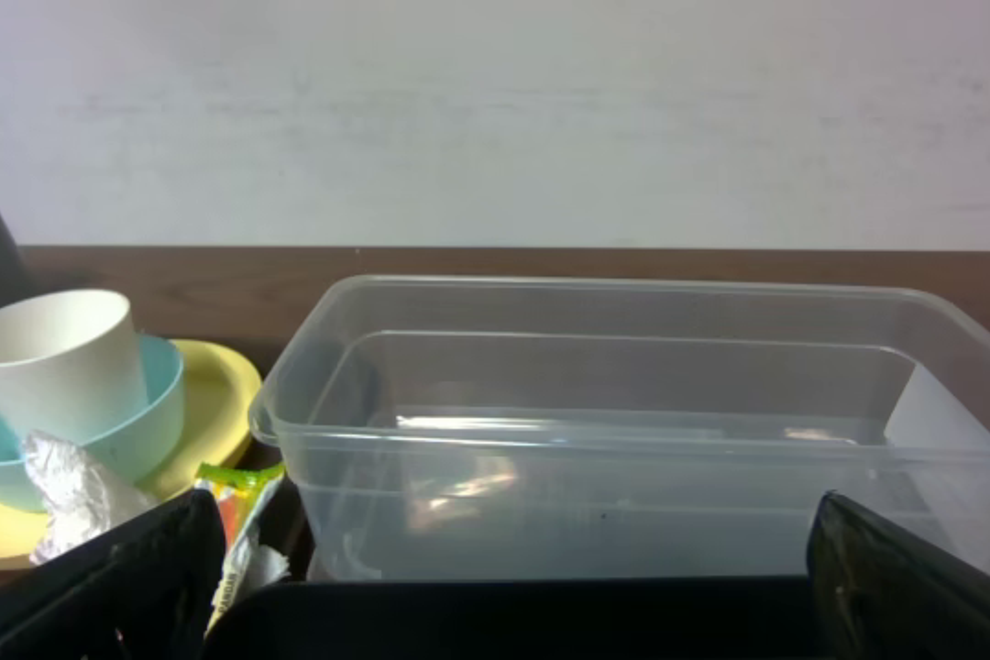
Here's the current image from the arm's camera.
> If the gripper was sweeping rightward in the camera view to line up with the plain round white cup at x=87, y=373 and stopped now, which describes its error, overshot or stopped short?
overshot
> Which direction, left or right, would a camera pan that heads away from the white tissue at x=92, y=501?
right
